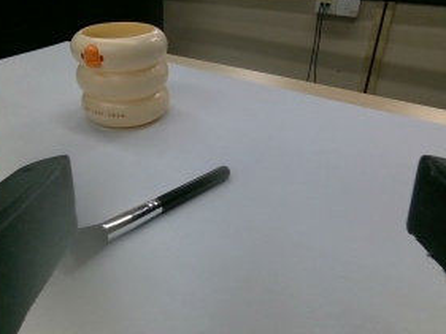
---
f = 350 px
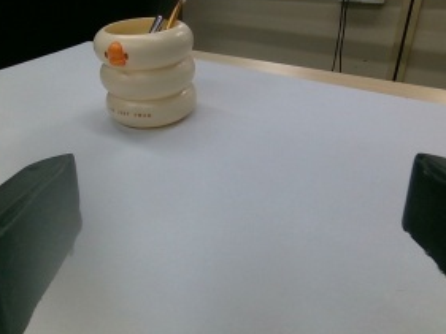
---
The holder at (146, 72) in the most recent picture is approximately 96 millimeters in width.
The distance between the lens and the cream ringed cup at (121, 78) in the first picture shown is 352 millimeters.
